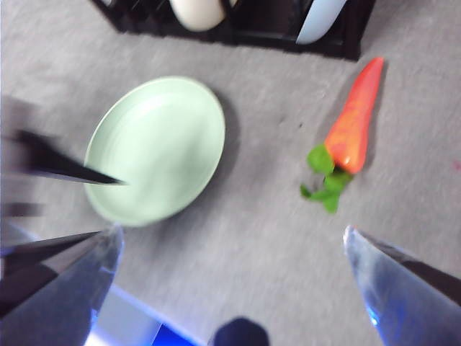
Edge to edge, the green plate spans 20.6 centimetres.
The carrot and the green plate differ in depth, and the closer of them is the carrot.
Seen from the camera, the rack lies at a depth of 44.2 centimetres.
